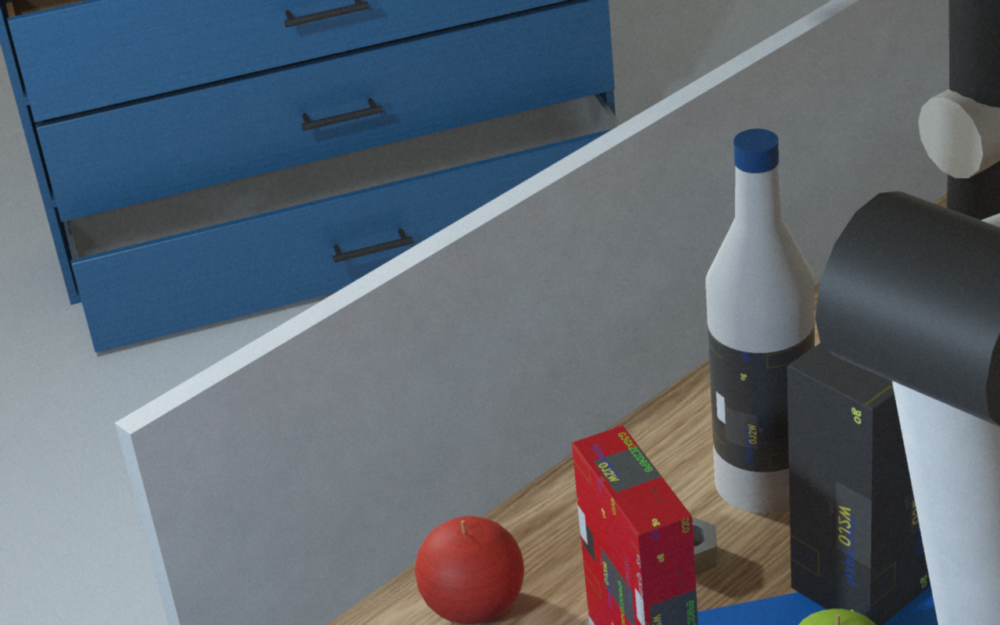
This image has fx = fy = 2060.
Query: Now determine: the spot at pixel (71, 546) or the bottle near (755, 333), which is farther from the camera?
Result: The spot at pixel (71, 546).
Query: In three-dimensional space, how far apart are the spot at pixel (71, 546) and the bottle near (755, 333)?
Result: About 4.6 ft.
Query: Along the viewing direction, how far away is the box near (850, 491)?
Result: About 4.4 ft.
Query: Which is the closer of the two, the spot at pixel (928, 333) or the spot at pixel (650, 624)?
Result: The spot at pixel (928, 333).
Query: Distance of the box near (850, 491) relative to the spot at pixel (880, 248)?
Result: About 1.7 ft.
